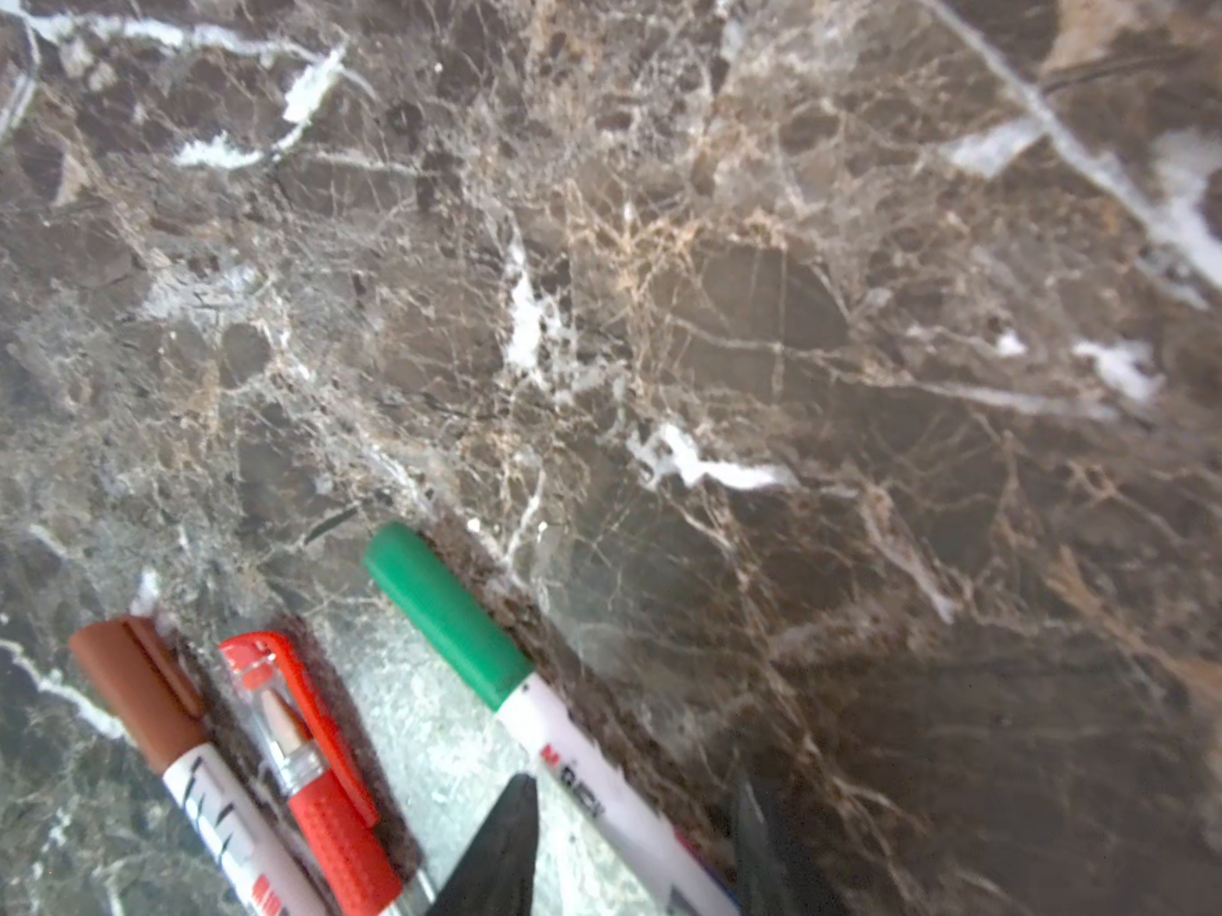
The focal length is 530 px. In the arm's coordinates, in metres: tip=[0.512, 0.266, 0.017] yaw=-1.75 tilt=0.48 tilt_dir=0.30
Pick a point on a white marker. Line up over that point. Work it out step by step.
White marker: at (596, 783)
Spot straight below the gripper: (638, 725)
Offset right in the image ≈ -0.007 m
Offset up in the image ≈ -0.007 m
Image right, in the arm's axes = (cos(yaw), sin(yaw)) = (cos(-1.75), sin(-1.75)) = (-0.178, -0.984)
Image up, in the arm's axes = (-sin(yaw), cos(yaw)) = (0.984, -0.178)
Move = offset right · image right + offset up · image up = -0.007 · (-0.178, -0.984) + (-0.007) · (0.984, -0.178) = (-0.006, 0.008) m
Target = tip + move = (0.512, 0.266) + (-0.006, 0.008) = (0.506, 0.274) m
Distance to move = √((-0.006)² + 0.008²) = 0.010 m
Lined up already (within 0.02 m)? 0.010 < 0.02, so yes
